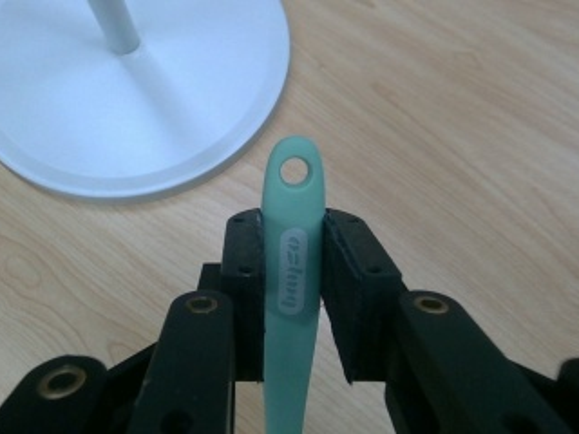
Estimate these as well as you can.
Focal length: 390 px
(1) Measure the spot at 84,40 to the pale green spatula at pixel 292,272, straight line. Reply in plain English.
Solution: ~228 mm
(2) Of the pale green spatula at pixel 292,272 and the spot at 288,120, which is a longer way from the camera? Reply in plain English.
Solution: The spot at 288,120, I'd say.
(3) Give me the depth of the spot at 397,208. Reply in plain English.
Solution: The spot at 397,208 sits about 239 mm away.
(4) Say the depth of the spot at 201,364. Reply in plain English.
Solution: The spot at 201,364 sits about 55 mm away.
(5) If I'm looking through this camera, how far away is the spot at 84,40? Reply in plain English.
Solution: It's about 240 mm away.
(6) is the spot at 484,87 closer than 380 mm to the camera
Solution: yes
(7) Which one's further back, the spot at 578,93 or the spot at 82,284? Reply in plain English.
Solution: The spot at 578,93 is further away.
